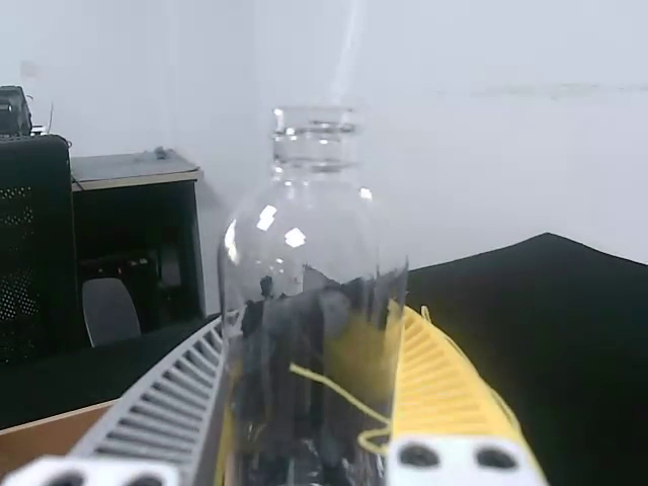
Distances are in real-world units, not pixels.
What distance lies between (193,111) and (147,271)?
570 millimetres

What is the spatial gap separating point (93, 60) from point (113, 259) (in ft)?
2.309

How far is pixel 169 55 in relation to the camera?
5.086 ft

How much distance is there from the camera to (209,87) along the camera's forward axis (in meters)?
1.538

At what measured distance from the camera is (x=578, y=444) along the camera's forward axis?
33.6 centimetres

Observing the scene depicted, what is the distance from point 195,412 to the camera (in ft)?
0.292

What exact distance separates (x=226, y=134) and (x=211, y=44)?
28.7 cm

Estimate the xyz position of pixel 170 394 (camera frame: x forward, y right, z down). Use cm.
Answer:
(9.1, -2.8, 3.1)

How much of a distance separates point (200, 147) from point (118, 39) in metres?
0.438

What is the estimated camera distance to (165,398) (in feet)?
0.296

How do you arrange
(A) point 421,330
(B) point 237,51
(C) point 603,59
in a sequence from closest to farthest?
(A) point 421,330
(C) point 603,59
(B) point 237,51

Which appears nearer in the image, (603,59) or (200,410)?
(200,410)

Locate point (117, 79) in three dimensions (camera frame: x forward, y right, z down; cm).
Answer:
(156.8, -65.7, -53.9)

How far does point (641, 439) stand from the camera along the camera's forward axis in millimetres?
337

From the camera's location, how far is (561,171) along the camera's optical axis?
2.118ft

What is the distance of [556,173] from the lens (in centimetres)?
65.2

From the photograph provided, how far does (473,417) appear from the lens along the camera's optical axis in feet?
0.279

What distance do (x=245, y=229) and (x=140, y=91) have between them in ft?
5.502

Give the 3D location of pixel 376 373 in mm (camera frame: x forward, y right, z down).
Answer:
(97, 13, 28)

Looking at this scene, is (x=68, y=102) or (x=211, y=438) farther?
(x=68, y=102)

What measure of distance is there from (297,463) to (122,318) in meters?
0.698

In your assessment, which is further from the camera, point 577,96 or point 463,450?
point 577,96

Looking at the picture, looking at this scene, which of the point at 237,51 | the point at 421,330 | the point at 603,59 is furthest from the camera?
the point at 237,51
